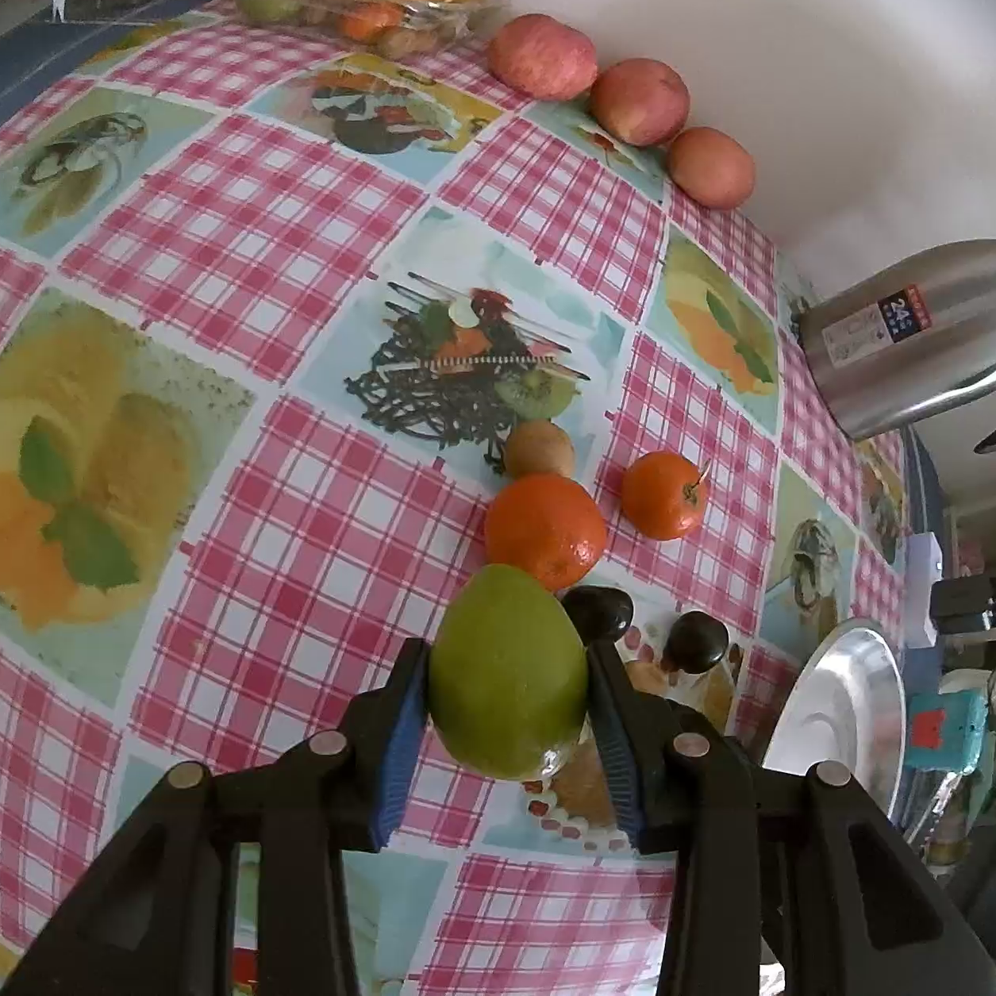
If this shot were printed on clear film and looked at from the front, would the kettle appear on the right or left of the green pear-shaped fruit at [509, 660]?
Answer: Right.
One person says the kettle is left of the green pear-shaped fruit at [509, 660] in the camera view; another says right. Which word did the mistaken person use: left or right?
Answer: Left.
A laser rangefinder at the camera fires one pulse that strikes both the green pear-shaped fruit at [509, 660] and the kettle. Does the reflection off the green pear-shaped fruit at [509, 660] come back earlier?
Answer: Yes.
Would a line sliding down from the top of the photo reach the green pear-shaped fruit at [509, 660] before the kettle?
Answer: No.
